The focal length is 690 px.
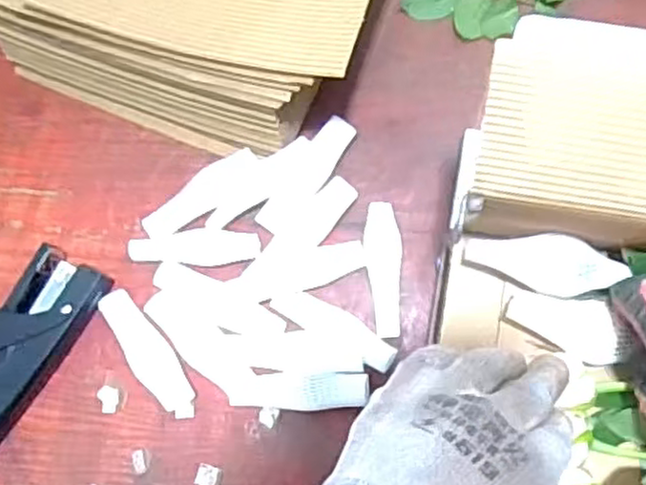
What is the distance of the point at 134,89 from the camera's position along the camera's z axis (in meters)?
0.482

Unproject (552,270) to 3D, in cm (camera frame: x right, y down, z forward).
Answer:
(12.1, 1.5, 35.7)

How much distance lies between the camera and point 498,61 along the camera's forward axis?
0.287 metres

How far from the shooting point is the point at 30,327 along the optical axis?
18.43 inches

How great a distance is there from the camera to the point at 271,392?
17.71 inches

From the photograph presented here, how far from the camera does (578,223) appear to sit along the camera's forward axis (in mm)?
319

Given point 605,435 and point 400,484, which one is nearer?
point 400,484

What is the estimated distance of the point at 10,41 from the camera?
491 millimetres

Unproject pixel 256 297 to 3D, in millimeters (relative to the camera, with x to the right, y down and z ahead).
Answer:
(-43, 37, 467)

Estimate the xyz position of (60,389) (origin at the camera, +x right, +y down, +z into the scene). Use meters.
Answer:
(-0.172, 0.098, 0.474)

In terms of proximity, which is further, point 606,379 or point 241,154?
point 241,154

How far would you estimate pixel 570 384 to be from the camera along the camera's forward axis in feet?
1.100

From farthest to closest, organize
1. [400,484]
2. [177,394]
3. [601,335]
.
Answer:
[177,394], [601,335], [400,484]

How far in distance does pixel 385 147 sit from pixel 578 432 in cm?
24.5

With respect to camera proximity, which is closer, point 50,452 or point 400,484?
point 400,484

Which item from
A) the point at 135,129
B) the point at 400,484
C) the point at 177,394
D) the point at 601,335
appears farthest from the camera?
the point at 135,129

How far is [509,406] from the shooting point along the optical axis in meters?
0.276

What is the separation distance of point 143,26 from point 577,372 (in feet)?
1.054

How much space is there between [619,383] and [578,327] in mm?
35

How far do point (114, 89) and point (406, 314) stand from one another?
0.816ft

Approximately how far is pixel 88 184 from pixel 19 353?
0.125 m

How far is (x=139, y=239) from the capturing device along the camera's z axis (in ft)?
1.592

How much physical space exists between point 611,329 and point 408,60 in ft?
0.836
